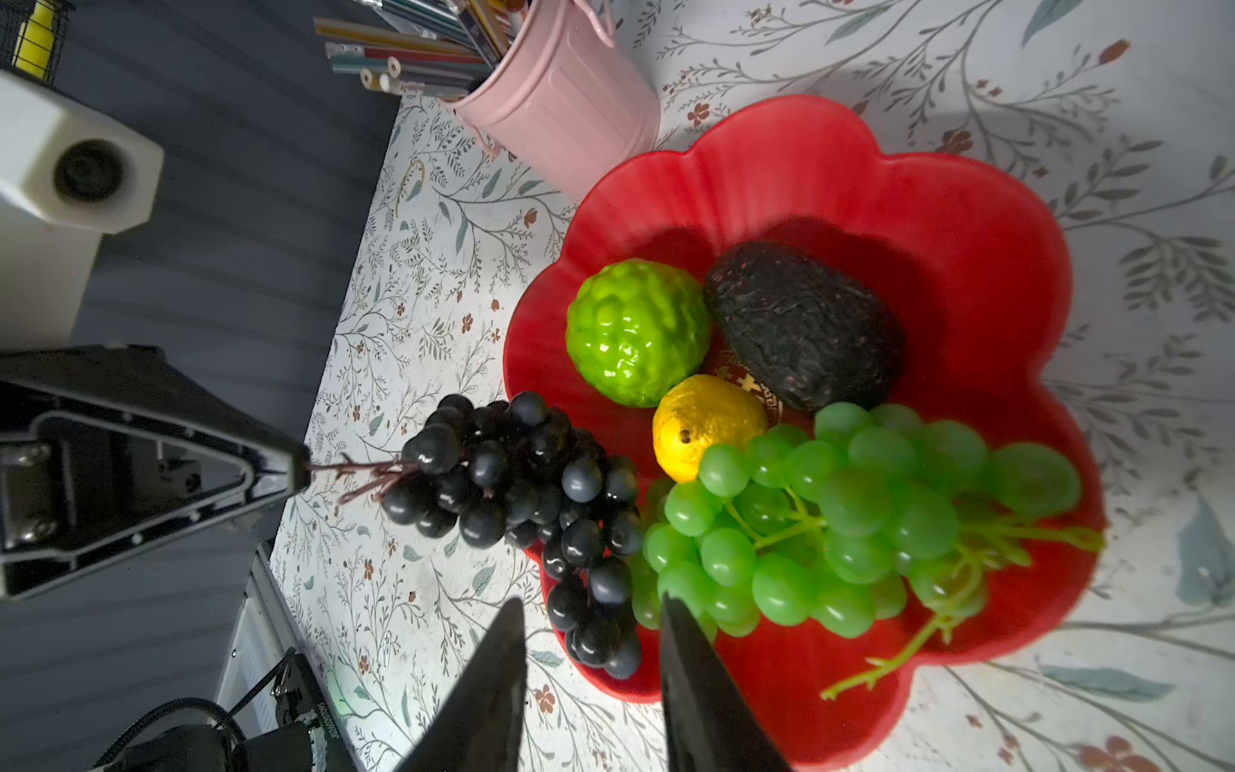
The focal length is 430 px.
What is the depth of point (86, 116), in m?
0.13
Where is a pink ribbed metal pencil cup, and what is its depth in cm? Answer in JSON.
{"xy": [568, 103], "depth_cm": 24.1}
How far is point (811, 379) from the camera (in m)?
0.16
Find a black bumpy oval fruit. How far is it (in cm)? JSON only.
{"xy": [812, 333], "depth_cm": 15.8}
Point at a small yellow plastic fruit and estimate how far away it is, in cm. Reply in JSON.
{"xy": [709, 413], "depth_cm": 18.0}
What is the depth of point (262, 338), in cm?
56.2
